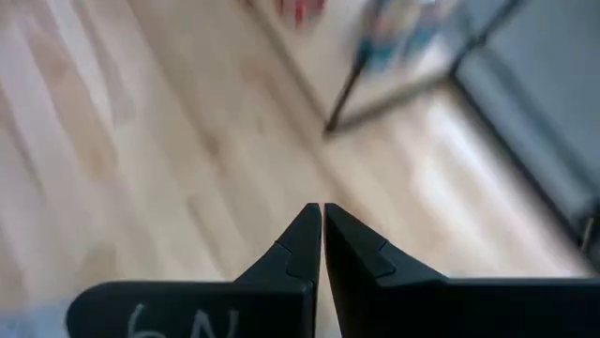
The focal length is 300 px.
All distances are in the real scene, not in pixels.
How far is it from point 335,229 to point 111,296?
5.9 centimetres

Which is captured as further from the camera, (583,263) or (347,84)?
(583,263)

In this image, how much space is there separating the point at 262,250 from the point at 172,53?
29.2 cm

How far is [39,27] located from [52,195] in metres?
0.238

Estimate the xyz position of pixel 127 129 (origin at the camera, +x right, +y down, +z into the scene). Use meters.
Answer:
(-0.214, -0.046, 0.380)

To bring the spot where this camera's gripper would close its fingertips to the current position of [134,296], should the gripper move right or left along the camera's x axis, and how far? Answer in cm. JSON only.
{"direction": "left", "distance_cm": 2.9}

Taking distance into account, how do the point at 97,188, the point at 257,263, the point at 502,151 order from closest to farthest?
the point at 257,263 → the point at 97,188 → the point at 502,151

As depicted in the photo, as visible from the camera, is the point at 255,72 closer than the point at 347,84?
No

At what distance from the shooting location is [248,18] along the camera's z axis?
0.450 meters

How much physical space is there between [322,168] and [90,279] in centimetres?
29.1

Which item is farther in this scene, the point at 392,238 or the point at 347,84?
the point at 392,238

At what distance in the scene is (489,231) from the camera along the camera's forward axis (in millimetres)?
394

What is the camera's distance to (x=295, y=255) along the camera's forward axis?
0.068 m

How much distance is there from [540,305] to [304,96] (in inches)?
15.89

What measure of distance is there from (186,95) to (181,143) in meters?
0.068

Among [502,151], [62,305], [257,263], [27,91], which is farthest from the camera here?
[502,151]

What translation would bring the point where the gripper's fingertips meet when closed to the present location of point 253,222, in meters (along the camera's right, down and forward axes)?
(-0.063, 0.050, 0.256)

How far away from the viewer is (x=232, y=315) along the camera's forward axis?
0.034 metres

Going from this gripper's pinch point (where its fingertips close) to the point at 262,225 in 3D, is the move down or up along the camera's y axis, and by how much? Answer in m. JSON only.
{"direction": "down", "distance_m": 0.053}

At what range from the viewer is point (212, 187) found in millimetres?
371

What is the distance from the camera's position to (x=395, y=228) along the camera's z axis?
0.382 metres

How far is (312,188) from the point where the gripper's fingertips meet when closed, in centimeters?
27.7

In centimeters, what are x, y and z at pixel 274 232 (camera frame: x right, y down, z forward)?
(-2.8, 7.9, 36.4)

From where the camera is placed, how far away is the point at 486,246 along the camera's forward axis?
388 millimetres

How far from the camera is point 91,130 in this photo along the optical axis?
0.375 metres

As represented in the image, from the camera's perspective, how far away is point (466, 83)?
441 millimetres

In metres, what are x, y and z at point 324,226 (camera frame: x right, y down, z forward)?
(0.008, 0.019, 0.094)
